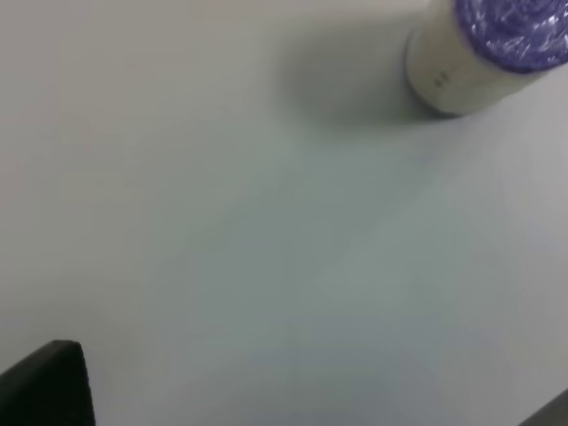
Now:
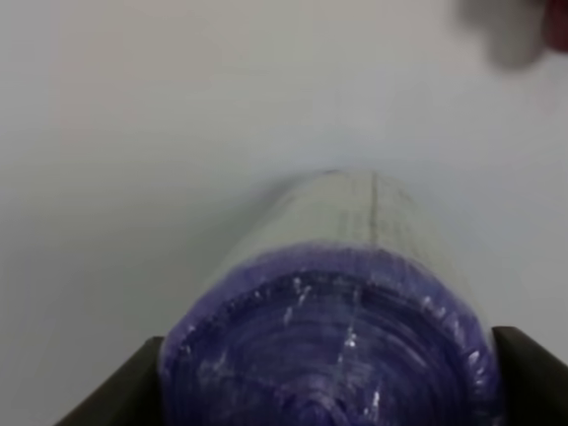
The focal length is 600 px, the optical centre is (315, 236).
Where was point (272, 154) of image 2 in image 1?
out of view
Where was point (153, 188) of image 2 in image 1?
out of view
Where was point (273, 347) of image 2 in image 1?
moved
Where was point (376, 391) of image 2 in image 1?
moved
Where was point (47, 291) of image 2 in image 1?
[246, 32]
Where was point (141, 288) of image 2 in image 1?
[313, 49]
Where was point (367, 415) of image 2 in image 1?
moved
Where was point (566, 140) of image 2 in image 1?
out of view
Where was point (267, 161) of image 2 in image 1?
out of view
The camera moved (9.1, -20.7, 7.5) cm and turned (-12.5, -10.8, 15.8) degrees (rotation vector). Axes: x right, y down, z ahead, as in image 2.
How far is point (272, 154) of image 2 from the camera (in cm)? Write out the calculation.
Same point in image 1: out of view, so can't triangulate
Depth by eye ≈ 22.3 cm
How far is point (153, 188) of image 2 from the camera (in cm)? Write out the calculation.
Same point in image 1: out of view, so can't triangulate
Depth by eye ≈ 23.1 cm
